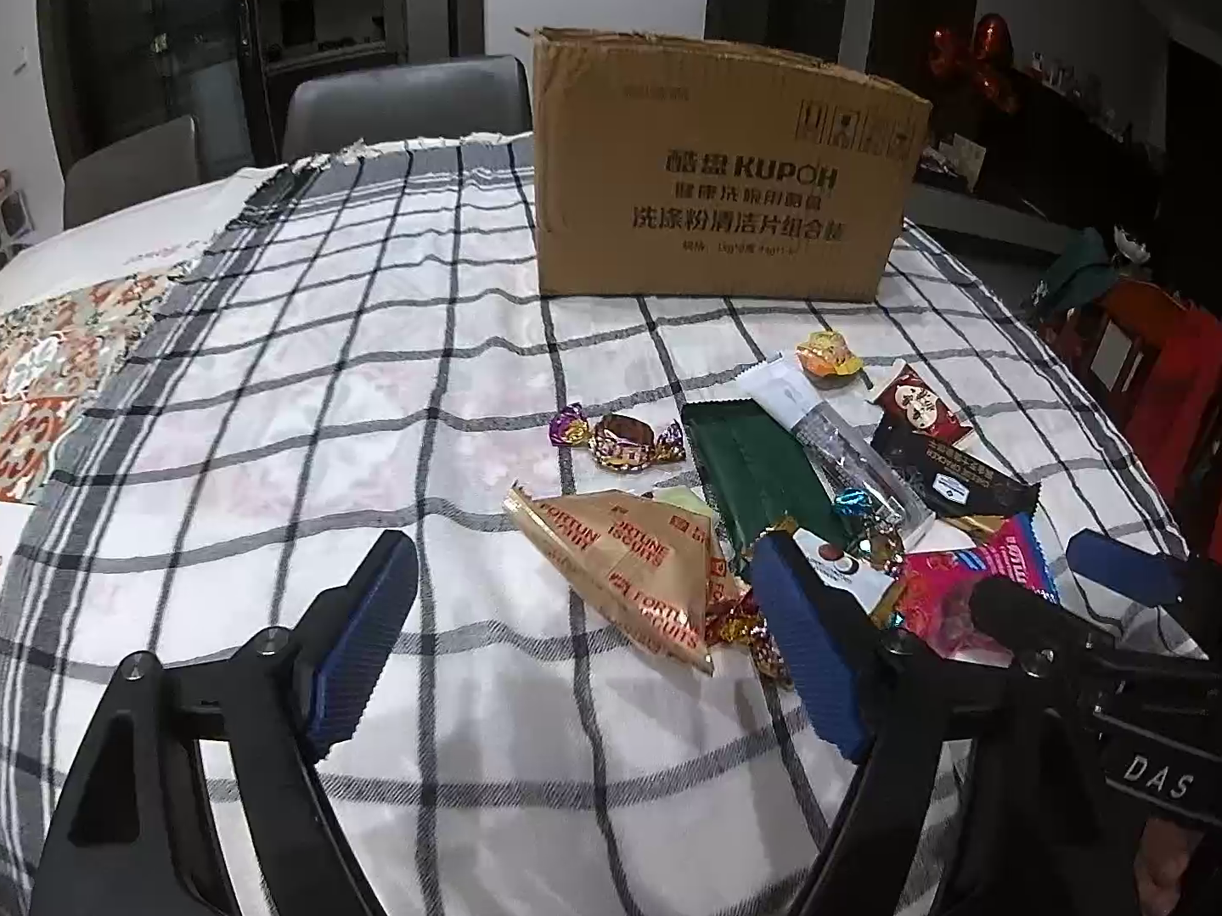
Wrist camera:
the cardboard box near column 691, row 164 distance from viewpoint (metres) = 0.252
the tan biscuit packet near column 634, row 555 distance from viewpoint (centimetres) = 13.1
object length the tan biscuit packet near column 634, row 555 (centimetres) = 5.5
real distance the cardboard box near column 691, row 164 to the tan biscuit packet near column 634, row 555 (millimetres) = 208
